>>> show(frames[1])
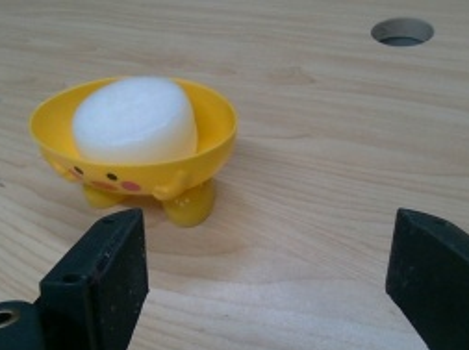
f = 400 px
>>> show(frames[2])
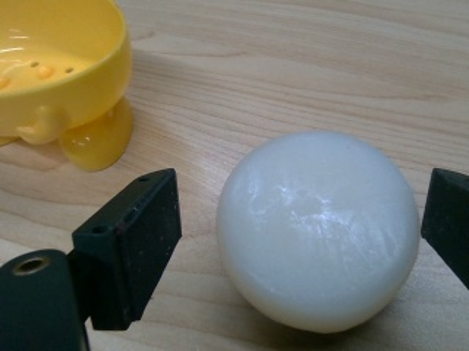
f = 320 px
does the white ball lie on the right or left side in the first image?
left

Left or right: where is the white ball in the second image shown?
right

